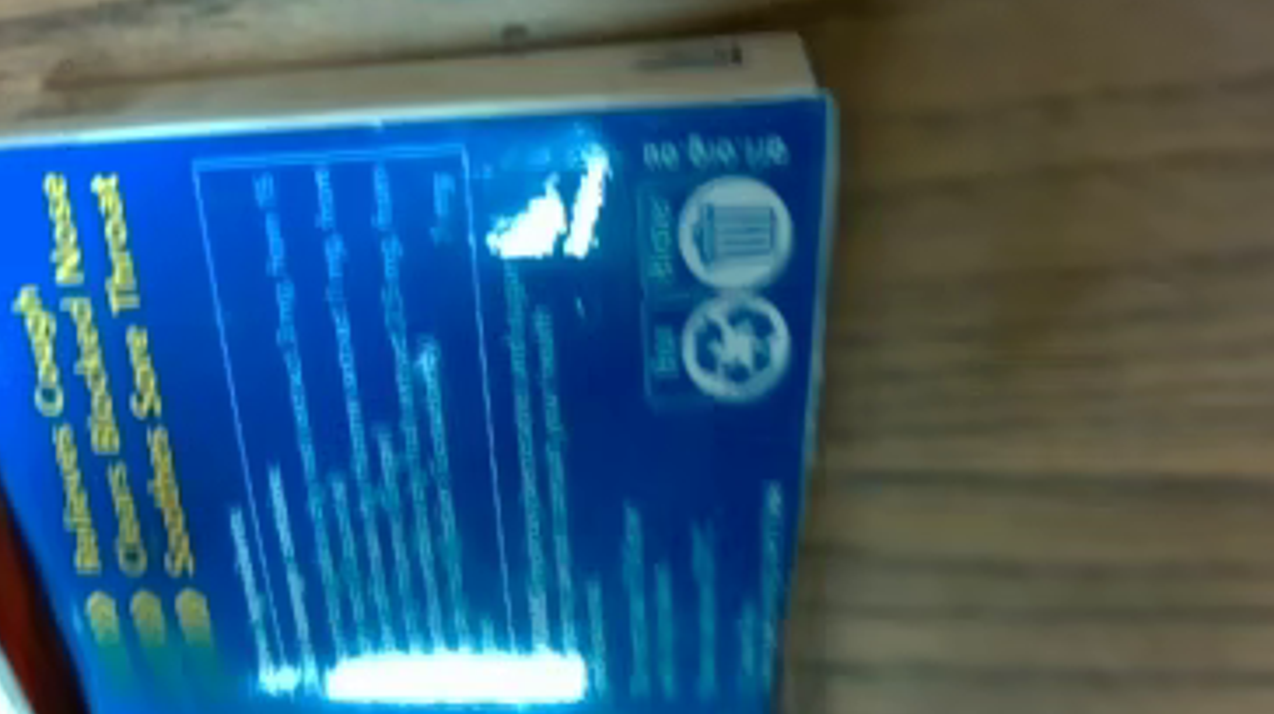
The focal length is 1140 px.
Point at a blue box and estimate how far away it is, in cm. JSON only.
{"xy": [386, 344], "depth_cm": 9.9}
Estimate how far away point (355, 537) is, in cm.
10.7
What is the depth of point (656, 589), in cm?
10.6
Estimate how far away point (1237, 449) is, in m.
0.125
